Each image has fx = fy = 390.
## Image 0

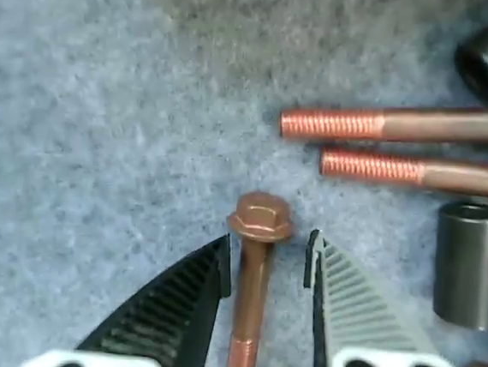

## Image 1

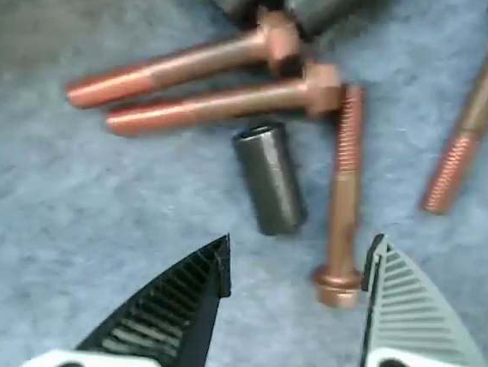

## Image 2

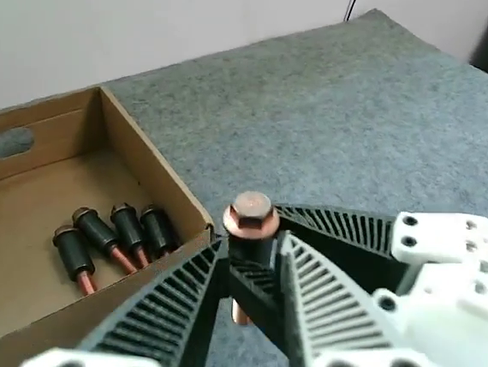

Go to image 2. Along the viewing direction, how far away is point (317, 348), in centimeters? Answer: 8.1 cm
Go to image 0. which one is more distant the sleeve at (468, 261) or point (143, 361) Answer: The sleeve at (468, 261)
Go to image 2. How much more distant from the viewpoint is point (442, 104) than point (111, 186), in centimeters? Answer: 14.4 cm
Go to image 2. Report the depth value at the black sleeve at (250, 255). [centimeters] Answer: 14.0 cm
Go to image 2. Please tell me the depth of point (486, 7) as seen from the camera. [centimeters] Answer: 93.1 cm
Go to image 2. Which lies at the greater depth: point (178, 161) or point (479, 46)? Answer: Point (479, 46)
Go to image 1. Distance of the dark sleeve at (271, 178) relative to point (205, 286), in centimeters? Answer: 3.8 cm
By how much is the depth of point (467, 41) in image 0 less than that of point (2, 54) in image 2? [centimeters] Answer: 28.0 cm
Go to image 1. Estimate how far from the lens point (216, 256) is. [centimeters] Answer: 11.4 cm
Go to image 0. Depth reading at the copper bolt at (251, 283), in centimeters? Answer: 11.8 cm
